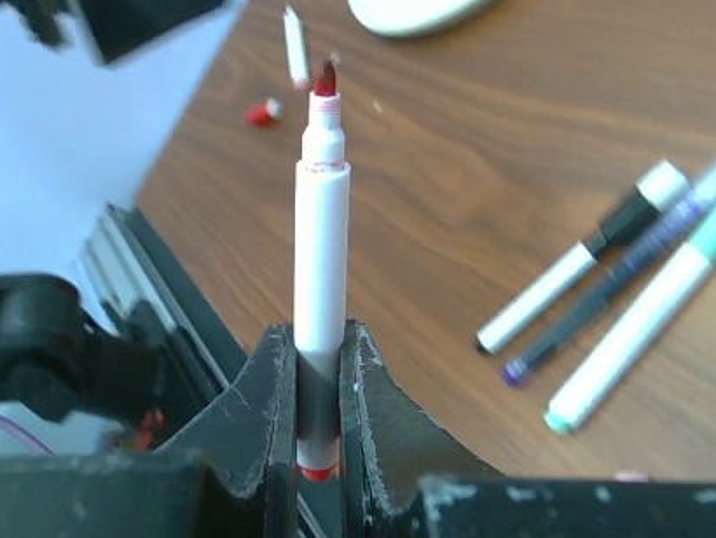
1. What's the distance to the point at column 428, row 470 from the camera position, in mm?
75 mm.
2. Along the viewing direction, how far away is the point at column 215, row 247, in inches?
22.4 in.
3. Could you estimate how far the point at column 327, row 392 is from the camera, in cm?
12.4 cm.
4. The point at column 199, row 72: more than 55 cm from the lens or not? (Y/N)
Y.
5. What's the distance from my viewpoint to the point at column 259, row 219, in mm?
535 mm.
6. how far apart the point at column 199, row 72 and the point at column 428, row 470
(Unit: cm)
71.6 cm.
